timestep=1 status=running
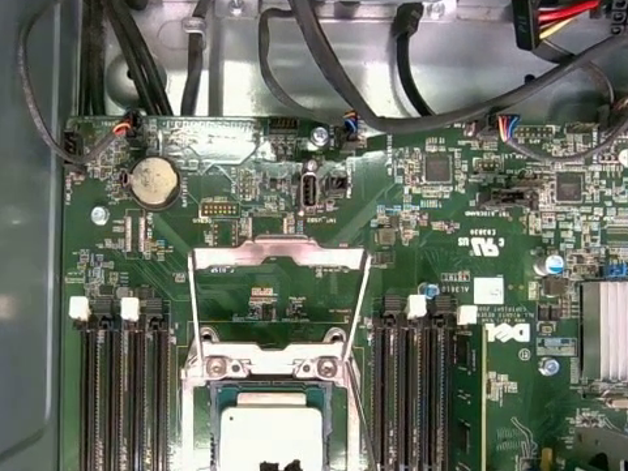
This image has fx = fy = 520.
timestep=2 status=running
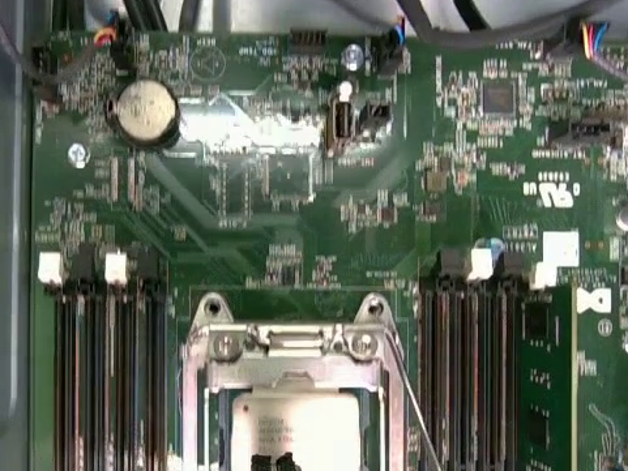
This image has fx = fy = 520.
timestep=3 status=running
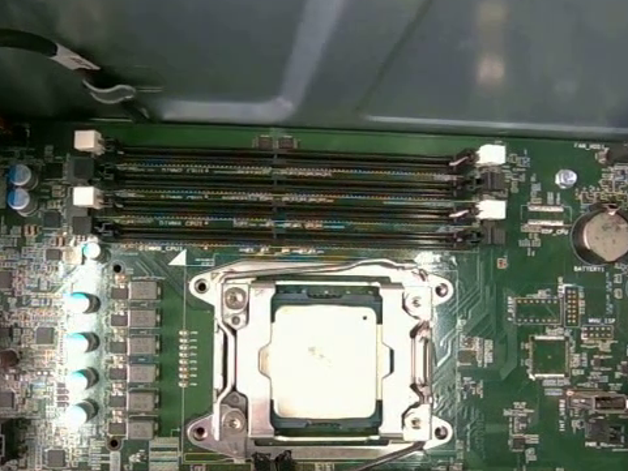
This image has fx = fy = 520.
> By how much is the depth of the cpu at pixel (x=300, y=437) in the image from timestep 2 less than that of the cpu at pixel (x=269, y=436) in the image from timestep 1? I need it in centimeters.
4.5 cm.
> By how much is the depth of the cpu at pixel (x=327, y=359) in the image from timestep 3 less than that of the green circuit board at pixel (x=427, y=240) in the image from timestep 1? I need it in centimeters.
3.2 cm.
